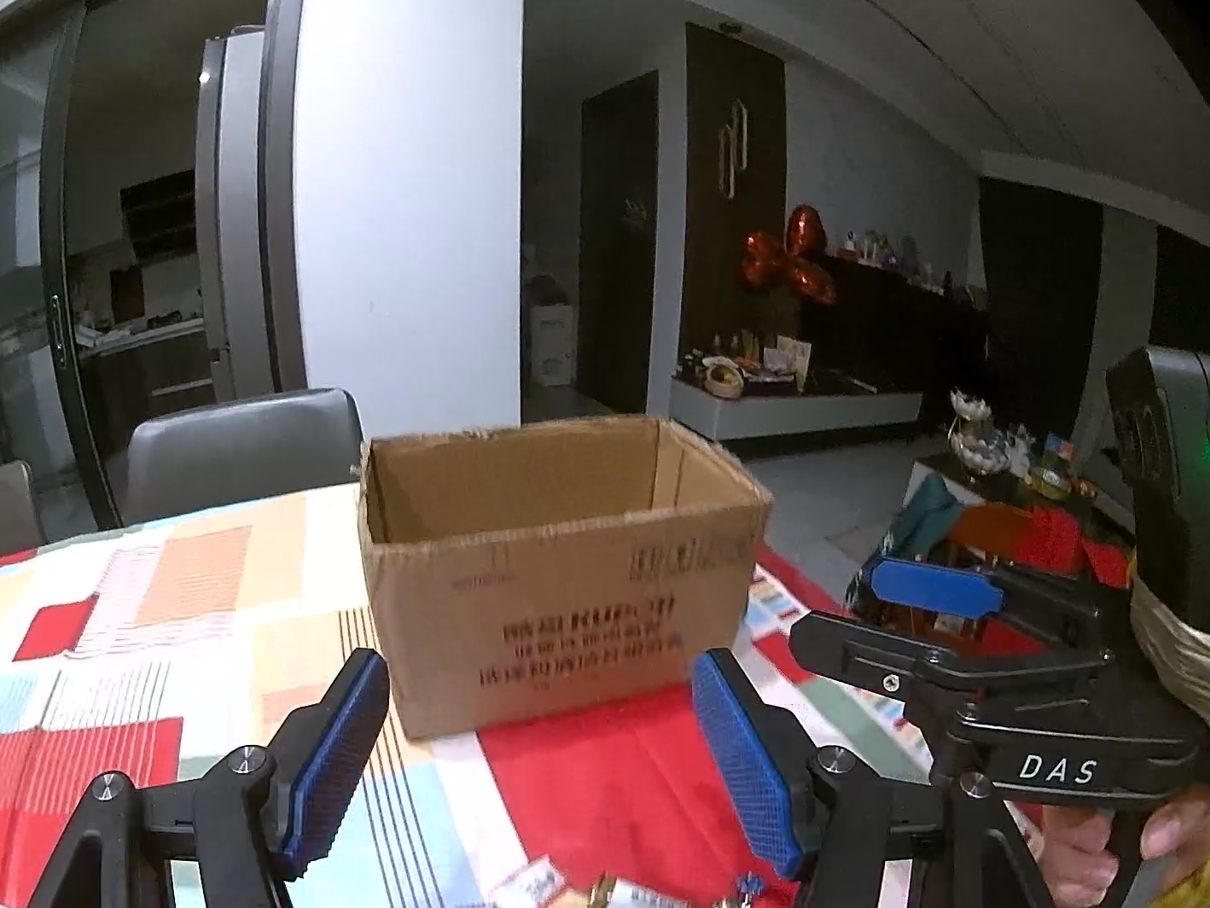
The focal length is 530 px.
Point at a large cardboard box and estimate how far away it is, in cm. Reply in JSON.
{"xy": [558, 565], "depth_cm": 26.6}
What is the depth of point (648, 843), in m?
0.25
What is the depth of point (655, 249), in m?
2.51
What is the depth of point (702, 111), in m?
1.89
